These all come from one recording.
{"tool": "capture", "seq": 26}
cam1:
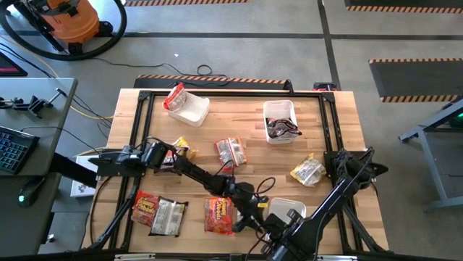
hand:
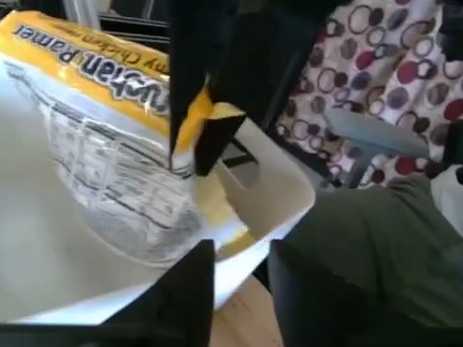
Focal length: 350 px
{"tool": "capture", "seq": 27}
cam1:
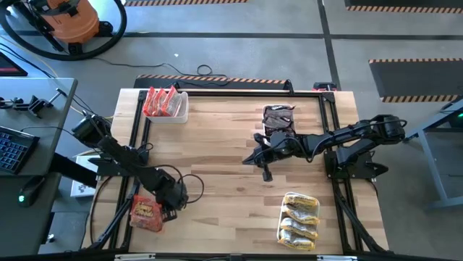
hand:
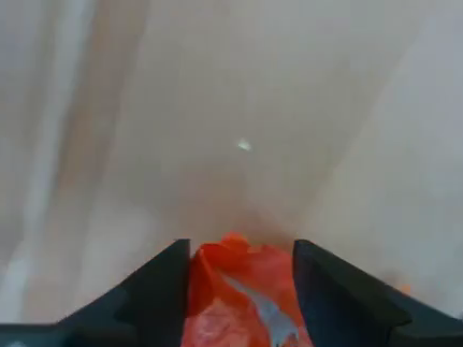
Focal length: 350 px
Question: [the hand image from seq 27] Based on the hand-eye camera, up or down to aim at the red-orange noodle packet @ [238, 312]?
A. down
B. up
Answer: A

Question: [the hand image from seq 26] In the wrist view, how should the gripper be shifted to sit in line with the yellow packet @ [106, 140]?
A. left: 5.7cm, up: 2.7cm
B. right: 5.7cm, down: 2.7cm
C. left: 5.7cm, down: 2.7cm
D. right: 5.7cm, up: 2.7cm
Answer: A

